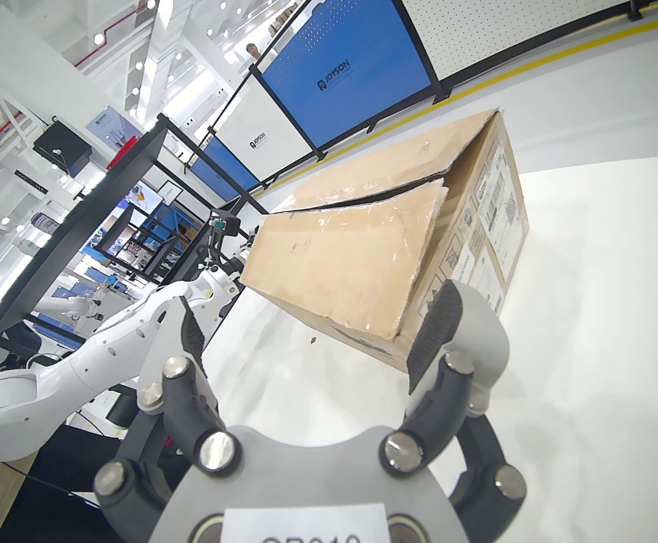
### In this picture, how far from the camera is the surface at (515,249)?
(A) 0.3 m (B) 0.2 m (C) 0.5 m
A

### Estimate the distance between the camera and the surface at (343,93).
(A) 2.2 m (B) 1.2 m
A

### checking depth order, the surface at (226,342) or the surface at (548,328) nearer the camera?
(A) the surface at (548,328) (B) the surface at (226,342)
A

